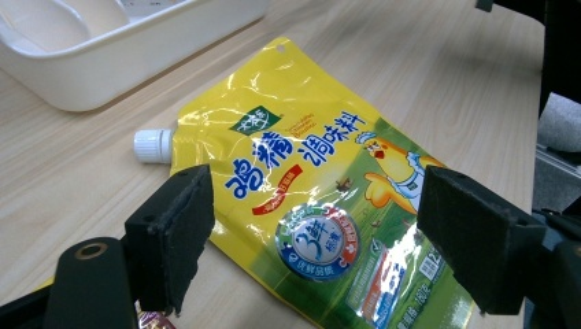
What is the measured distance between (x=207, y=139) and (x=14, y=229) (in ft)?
0.352

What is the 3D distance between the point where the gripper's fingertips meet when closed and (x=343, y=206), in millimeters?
54

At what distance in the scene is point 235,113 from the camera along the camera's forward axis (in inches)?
7.96

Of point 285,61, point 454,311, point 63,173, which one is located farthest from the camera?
point 285,61

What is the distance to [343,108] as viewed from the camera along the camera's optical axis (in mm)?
221

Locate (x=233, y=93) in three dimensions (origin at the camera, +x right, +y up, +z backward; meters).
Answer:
(-0.041, 0.051, -0.214)

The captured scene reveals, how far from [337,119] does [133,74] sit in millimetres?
145

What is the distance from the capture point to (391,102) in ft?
0.836

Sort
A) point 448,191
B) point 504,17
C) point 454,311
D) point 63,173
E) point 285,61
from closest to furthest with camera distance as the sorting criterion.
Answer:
point 448,191 → point 454,311 → point 63,173 → point 285,61 → point 504,17

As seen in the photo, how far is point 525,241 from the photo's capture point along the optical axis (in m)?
0.066

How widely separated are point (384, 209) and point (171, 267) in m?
0.123

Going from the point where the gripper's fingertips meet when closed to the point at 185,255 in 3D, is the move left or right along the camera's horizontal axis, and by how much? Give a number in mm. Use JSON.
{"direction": "left", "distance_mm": 36}

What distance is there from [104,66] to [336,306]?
18.9cm

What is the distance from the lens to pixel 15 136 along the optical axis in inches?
7.17

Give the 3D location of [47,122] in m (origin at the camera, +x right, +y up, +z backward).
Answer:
(-0.158, 0.027, -0.191)

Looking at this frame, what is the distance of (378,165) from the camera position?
180mm

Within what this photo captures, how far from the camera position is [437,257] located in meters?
0.152

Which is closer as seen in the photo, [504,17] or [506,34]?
[506,34]

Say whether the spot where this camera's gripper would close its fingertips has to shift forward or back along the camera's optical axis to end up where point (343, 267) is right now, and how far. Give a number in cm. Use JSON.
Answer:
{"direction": "forward", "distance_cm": 2.9}

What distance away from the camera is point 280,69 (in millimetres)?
231

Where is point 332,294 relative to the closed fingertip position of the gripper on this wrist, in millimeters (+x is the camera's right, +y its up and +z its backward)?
(10, -52, -23)

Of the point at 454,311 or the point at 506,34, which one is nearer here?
the point at 454,311

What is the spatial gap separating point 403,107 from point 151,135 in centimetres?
19.7

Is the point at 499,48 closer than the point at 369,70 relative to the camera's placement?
No

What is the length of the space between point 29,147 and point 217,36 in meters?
0.159

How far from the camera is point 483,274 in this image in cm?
7.3

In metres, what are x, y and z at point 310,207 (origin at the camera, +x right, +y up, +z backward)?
(0.011, -0.023, -0.162)
